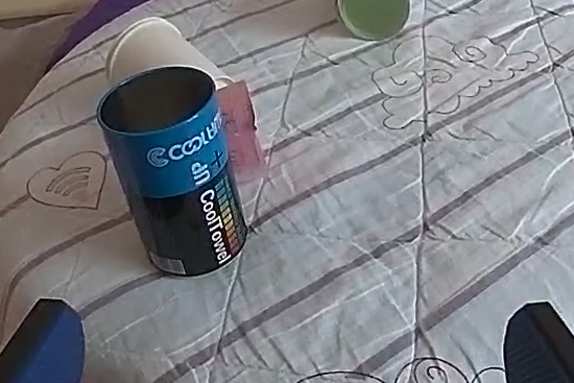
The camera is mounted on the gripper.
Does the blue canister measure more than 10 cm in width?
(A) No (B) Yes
A
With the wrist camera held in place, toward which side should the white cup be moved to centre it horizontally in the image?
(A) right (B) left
A
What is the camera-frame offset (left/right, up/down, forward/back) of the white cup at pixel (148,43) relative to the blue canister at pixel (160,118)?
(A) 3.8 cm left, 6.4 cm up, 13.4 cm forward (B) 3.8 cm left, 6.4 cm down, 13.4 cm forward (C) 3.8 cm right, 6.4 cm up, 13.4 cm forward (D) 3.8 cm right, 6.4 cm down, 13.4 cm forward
A
